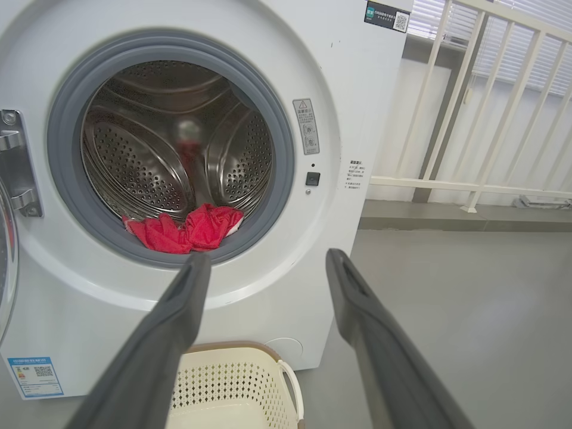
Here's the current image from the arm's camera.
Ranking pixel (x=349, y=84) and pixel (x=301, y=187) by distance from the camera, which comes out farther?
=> pixel (x=301, y=187)
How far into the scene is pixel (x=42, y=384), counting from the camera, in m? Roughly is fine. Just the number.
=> 0.47
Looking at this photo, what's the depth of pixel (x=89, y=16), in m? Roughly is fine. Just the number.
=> 0.32
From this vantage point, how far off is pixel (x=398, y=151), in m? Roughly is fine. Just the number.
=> 1.60
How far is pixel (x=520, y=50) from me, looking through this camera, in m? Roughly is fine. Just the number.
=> 1.47
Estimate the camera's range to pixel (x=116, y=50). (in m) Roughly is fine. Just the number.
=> 0.34
